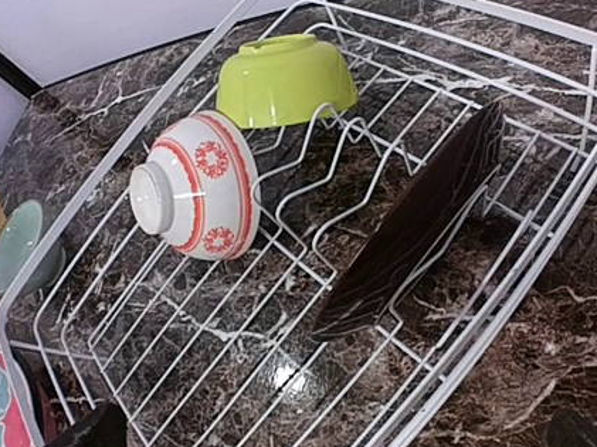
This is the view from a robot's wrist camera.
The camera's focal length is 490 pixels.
Operator: If I push the pink-striped bowl near (194, 197) from its right side, will it move toward the centre or away from the centre of the photo?
Robot: away from the centre
Operator: Is there more horizontal room between the pink-striped bowl near (194, 197) and the right edge of the photo than between it and the left edge?
Robot: yes
